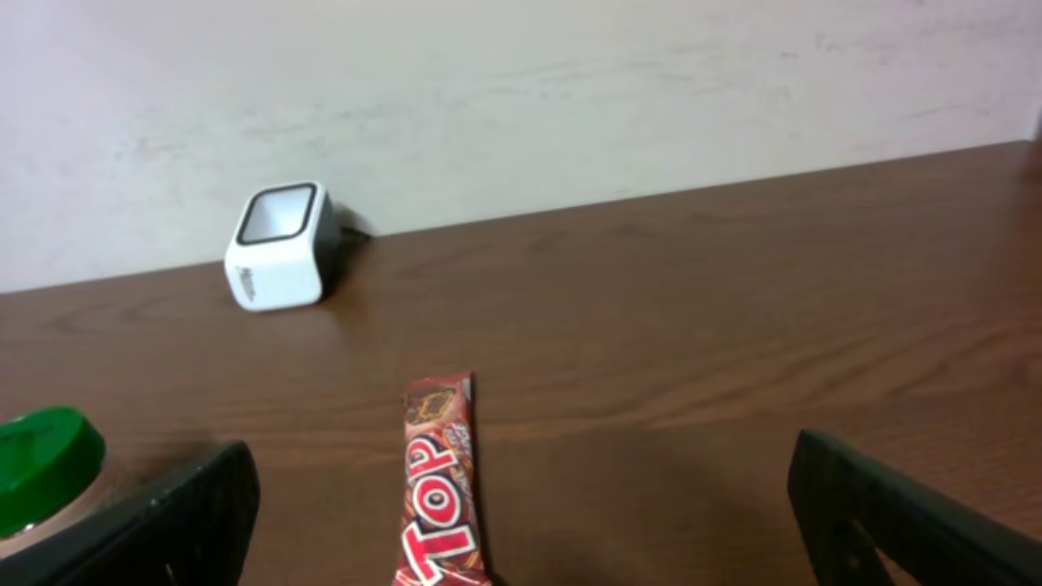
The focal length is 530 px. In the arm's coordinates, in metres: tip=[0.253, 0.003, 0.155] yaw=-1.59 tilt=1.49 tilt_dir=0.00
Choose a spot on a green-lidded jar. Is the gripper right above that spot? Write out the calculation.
Green-lidded jar: at (59, 472)
Going straight down, the gripper lands: below the image
Offset right in the image: about -0.231 m
Offset up in the image: about 0.103 m
Image right, in the arm's axes = (cos(yaw), sin(yaw)) = (cos(-1.59), sin(-1.59)) = (-0.019, -1.000)
Image up, in the arm's axes = (-sin(yaw), cos(yaw)) = (1.000, -0.019)
Move = offset right * image right + offset up * image up = -0.231 * (-0.019, -1.000) + 0.103 * (1.000, -0.019) = (0.107, 0.229) m
Target = tip + move = (0.253, 0.003) + (0.107, 0.229) = (0.360, 0.232) m
Length of the move = sqrt(0.107^2 + 0.229^2) = 0.253 m
Lined up (within 0.02 m)? 0.253 >= 0.02, so no
